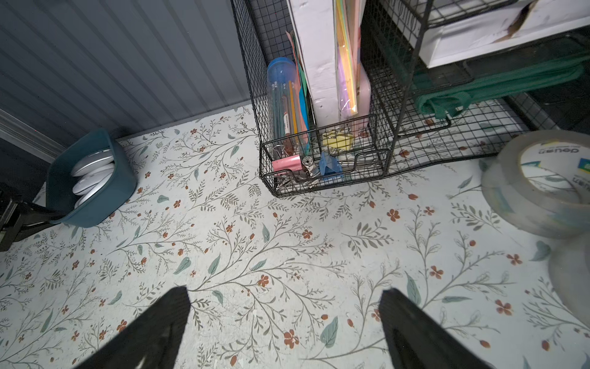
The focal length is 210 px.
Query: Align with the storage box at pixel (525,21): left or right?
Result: right
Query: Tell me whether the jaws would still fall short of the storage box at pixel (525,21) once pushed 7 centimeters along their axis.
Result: yes
